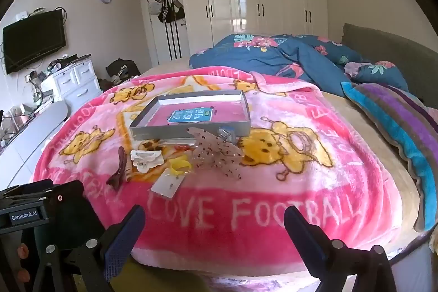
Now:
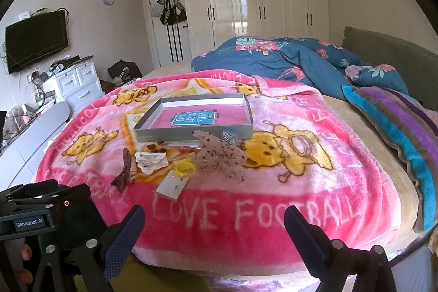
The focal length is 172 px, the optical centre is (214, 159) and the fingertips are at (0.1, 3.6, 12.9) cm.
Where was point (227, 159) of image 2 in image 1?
[223, 156]
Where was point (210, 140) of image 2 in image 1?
[205, 137]
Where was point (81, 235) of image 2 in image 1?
[77, 234]
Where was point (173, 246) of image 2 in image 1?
[170, 246]
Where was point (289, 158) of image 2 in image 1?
[287, 156]
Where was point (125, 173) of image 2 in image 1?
[120, 172]
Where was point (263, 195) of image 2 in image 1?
[260, 193]
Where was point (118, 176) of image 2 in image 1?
[113, 175]
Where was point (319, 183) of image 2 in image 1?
[318, 181]
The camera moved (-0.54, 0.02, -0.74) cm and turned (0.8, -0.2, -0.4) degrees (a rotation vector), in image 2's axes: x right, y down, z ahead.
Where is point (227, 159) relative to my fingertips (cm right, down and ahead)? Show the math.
Match in image 1: (223, 156)
Lens distortion: small
Corrected for the turn = (223, 156) rotated by (-0.8, 0.2, 0.4) degrees = (224, 158)
Parallax in x = 224 - 227 = -3 px, too small to triangulate
Estimated depth ≈ 27.9 cm
Right of the camera = (x - centre x) · depth / focal length = (227 - 214) · 27.9 / 172 = 2.1 cm
Down from the camera = (y - centre y) · depth / focal length = (159 - 159) · 27.9 / 172 = 0.0 cm
From the fingertips = (right, down, depth) - fingertips = (2.1, 0.0, 27.9) - (0.1, 3.6, 12.9) = (2.0, -3.6, 15.0) cm
Is that point where the fingertips would close? no
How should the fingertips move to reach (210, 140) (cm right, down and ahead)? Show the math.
Match in image 1: (205, 137)
Lens distortion: small
Corrected for the turn = (205, 137) rotated by (-0.8, 0.2, 0.4) degrees = (206, 139)
Parallax in x = 206 - 210 = -4 px, too small to triangulate
Estimated depth ≈ 27.2 cm
Right of the camera = (x - centre x) · depth / focal length = (210 - 214) · 27.2 / 172 = -0.6 cm
Down from the camera = (y - centre y) · depth / focal length = (140 - 159) · 27.2 / 172 = -3.0 cm
From the fingertips = (right, down, depth) - fingertips = (-0.6, -3.0, 27.2) - (0.1, 3.6, 12.9) = (-0.7, -6.6, 14.3) cm
Is that point where the fingertips would close? no
